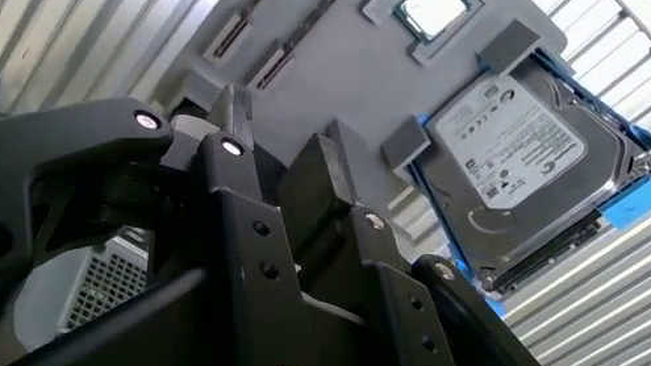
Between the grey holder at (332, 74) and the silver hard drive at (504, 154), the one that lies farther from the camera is the grey holder.
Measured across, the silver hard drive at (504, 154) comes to 10.1 centimeters.
